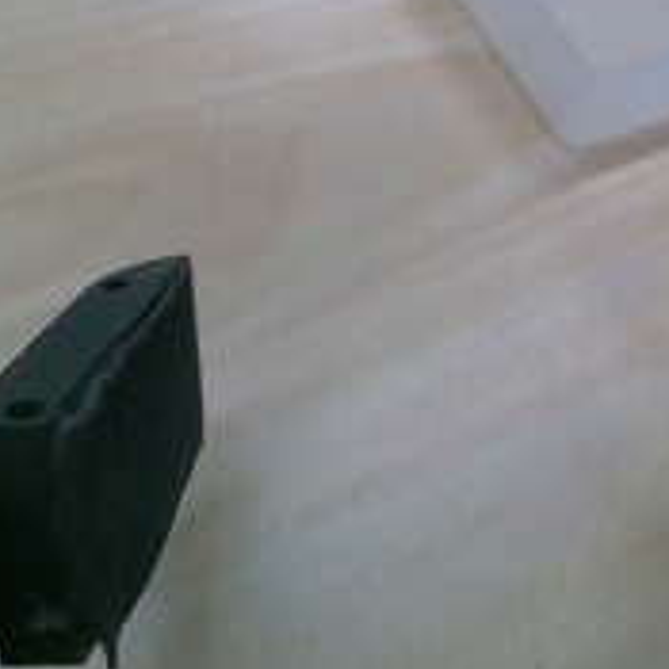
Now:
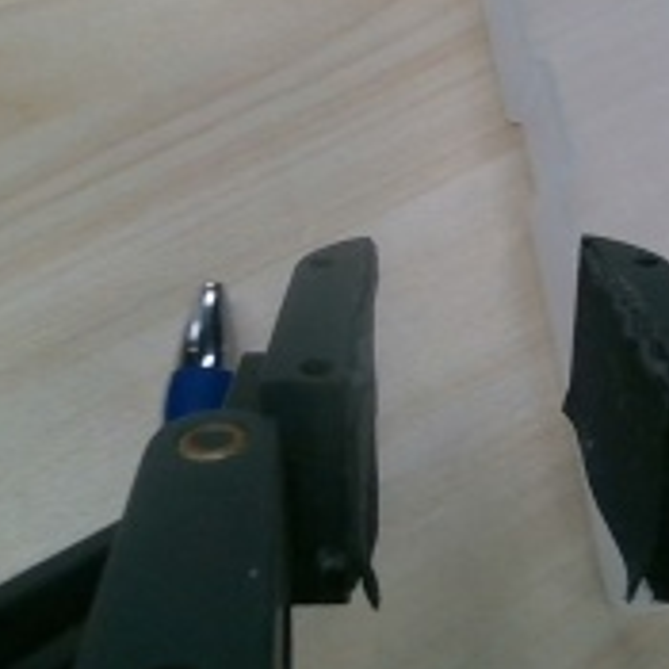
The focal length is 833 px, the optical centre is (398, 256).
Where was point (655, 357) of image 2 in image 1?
on the gripper
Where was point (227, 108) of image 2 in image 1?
out of view
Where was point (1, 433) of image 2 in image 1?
[625, 426]
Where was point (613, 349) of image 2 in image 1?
on the gripper
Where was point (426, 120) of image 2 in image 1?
out of view
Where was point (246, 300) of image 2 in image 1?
out of view
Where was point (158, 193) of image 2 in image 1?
out of view
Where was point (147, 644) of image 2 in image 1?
on the gripper
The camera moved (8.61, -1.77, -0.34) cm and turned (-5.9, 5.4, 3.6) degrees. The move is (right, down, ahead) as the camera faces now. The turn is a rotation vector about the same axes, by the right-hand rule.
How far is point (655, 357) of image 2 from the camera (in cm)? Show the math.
Same point in image 1: it moves with the camera, so can't triangulate
Depth by eye ≈ 7.9 cm
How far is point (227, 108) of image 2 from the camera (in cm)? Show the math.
Same point in image 1: out of view, so can't triangulate
Depth by eye ≈ 16.5 cm
